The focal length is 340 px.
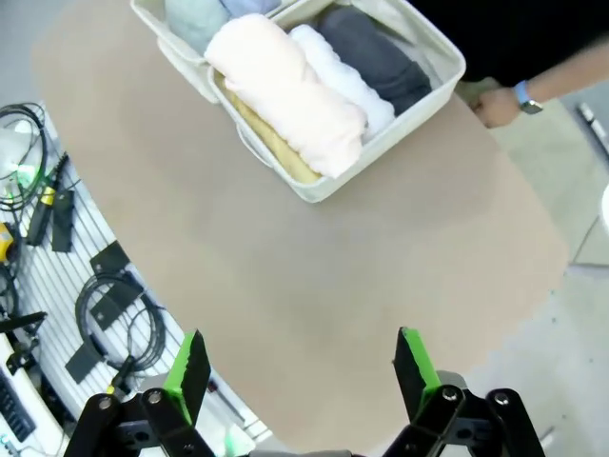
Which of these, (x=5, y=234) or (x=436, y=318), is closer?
(x=436, y=318)

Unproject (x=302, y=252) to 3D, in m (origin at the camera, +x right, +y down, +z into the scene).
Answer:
(-0.005, 0.027, 0.518)

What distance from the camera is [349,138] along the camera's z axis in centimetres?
36.3

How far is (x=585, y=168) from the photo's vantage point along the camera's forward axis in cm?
134.2

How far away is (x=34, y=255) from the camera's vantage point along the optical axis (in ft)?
2.305

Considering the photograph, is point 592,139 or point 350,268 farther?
point 592,139

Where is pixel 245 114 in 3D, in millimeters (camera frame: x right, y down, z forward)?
(-76, -153, 420)

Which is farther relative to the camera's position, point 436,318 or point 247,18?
point 436,318

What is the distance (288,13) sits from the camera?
399 millimetres

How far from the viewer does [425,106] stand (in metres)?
0.389

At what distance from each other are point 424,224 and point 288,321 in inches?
10.02

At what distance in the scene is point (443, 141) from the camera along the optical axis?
50.8 cm

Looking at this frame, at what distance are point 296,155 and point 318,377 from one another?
13.23 inches

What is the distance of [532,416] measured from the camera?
52.86 inches

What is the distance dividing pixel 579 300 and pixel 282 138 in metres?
1.773

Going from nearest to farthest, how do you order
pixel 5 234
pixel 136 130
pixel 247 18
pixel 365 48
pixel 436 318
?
1. pixel 247 18
2. pixel 365 48
3. pixel 436 318
4. pixel 136 130
5. pixel 5 234

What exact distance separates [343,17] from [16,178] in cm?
83.4

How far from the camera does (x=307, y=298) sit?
0.516 m

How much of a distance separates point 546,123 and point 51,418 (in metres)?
2.251

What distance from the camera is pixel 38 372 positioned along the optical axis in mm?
682

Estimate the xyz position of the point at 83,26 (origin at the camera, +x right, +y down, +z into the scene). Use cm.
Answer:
(-50.7, -47.6, 56.7)

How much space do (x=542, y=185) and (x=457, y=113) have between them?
1.223 m

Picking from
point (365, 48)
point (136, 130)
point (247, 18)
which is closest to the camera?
point (247, 18)
